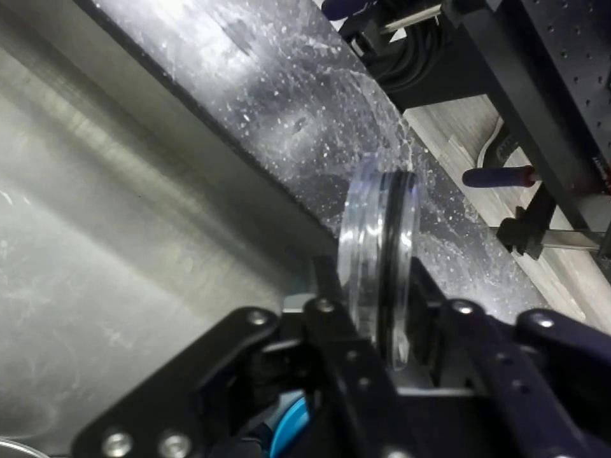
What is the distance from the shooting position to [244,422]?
0.12m

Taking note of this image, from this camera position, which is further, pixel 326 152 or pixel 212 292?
pixel 212 292

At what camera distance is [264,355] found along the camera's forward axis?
0.11 meters

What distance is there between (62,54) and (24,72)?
25 mm

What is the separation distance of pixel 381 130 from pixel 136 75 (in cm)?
13.8

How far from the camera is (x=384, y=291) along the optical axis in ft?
0.51

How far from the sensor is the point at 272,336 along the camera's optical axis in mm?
115

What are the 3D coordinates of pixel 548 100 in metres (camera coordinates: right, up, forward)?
(0.193, 0.102, 0.382)

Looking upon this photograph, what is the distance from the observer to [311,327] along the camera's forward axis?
0.388 feet

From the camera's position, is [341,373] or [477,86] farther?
[477,86]

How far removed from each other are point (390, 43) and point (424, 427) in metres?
0.32

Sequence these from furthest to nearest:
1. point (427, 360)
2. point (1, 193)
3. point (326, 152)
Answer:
point (1, 193) > point (326, 152) > point (427, 360)

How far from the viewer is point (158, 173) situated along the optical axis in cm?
32.3

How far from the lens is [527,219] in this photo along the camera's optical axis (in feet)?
1.61

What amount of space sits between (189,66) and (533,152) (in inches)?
11.76

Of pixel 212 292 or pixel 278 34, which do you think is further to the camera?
pixel 212 292

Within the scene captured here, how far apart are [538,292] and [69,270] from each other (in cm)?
34.9

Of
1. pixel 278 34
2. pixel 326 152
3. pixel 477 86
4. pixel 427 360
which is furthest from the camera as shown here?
pixel 477 86

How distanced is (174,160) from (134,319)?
0.12 meters

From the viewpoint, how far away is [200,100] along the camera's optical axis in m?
0.21

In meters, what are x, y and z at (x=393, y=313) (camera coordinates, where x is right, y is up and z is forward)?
(0.029, -0.028, 0.157)

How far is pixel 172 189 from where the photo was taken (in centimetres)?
33.2

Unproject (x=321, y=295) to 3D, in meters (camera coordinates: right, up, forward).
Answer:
(0.004, -0.020, 0.138)
